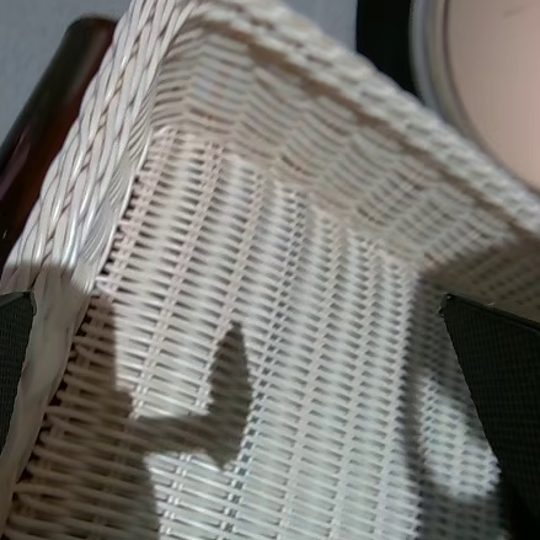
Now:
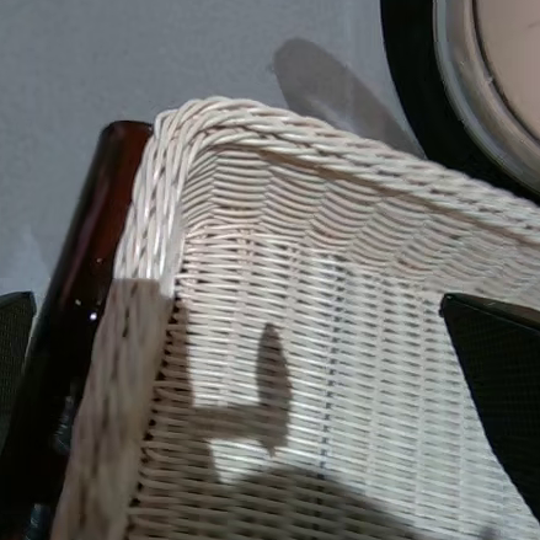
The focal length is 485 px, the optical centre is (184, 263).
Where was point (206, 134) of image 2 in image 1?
[198, 3]
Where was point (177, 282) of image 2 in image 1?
[135, 181]
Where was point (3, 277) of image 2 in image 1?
out of view
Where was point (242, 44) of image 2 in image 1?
hidden
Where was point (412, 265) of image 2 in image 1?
[372, 216]
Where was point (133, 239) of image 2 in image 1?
[108, 74]
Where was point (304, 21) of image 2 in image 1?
hidden
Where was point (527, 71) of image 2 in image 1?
[493, 59]
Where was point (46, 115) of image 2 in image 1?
[0, 59]
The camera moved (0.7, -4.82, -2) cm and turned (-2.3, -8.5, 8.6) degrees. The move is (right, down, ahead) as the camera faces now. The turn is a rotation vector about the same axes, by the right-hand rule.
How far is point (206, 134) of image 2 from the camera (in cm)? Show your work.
Match in image 1: (198, 3)
Lens distortion: small
Corrected for the turn = (198, 3) rotated by (2.3, 8.5, -8.6) degrees = (230, -30)
Shift in y = -30 − 134 = -164 px
Pixels from centre = -30 − 263 = -293 px
Depth = (focal length × move down − pixels from centre × move ahead) ÷ shift = (485 × (-4.82) − (-293) × (-2)) ÷ (-164) = (-2337.7 − 586) ÷ (-164) = -2923.7 ÷ (-164) = 17.8 cm
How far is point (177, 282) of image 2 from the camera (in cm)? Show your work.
Match in image 1: (135, 181)
Lens distortion: small
Corrected for the turn = (135, 181) rotated by (2.3, 8.5, -8.6) degrees = (194, 164)
Shift in y = 164 − 282 = -118 px
Pixels from centre = 164 − 263 = -99 px
Depth = (focal length × move down − pixels from centre × move ahead) ÷ shift = (485 × (-4.82) − (-99) × (-2)) ÷ (-118) = (-2337.7 − 198) ÷ (-118) = -2535.7 ÷ (-118) = 21.5 cm
